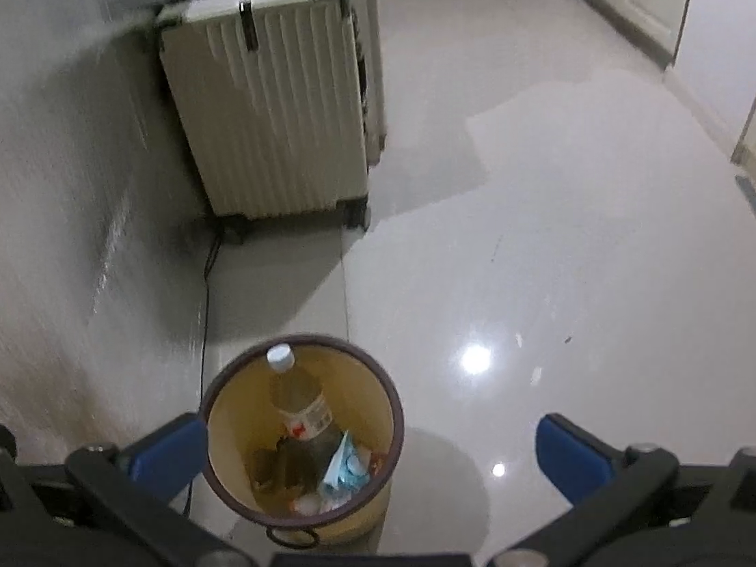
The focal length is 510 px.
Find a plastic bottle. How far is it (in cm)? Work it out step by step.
Pixel: (302, 406)
Opposite edges: (282, 419), (324, 398)
Size in the image = √((324 - 282)² + (419 - 398)²) = 47 px
Real size ≈ 6.2 cm
Distance = focal length × real size / size in the image = 510 × 6.2 / 47 = 67.3 cm
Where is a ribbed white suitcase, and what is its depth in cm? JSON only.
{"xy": [260, 63], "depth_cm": 80.7}
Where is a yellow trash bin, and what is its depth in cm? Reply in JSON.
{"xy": [241, 418], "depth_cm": 67.2}
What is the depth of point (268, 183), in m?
1.021
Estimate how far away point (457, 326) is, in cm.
95.5
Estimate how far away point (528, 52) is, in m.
1.669
